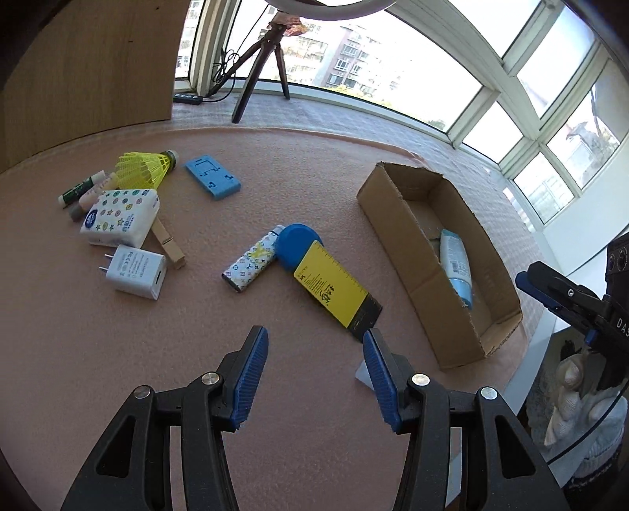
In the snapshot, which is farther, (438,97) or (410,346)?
(438,97)

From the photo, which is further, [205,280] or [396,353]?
[396,353]

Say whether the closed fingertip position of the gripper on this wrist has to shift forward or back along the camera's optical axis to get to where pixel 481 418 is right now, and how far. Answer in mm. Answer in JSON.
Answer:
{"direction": "back", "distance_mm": 79}

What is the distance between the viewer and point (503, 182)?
0.963 metres

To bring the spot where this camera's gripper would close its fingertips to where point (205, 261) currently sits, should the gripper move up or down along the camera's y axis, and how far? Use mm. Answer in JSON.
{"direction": "up", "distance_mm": 41}

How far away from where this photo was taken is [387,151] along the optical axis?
45.6 centimetres

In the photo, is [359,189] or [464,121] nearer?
[359,189]

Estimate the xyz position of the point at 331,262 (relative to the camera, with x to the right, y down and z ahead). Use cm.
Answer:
(1.5, -0.5, 23.4)

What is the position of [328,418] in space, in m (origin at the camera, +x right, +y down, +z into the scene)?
(0.010, 0.122, 0.171)

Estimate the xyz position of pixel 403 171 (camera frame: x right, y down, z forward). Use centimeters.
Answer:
(12.3, -13.5, 30.5)

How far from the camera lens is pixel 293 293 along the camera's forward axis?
0.219 m

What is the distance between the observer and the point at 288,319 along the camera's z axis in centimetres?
20.4

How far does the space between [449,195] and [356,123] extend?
29.7 centimetres

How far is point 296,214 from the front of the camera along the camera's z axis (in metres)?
0.268

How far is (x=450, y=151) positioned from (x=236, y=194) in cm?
82.8

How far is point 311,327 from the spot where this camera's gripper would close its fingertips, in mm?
79

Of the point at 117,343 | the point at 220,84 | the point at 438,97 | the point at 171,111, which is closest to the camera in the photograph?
the point at 117,343

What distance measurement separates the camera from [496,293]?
0.295 metres

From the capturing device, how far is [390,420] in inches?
2.56

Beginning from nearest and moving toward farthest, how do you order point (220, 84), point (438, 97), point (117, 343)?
point (117, 343) < point (220, 84) < point (438, 97)

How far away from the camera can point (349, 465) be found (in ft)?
0.498

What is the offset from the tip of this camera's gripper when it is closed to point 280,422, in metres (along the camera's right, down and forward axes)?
(-0.027, 0.083, 0.027)

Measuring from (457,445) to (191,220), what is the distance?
0.383m

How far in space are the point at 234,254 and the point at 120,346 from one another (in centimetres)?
13.4

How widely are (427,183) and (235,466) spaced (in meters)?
0.435

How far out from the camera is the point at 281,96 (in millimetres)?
449

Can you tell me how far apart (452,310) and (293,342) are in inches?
6.11
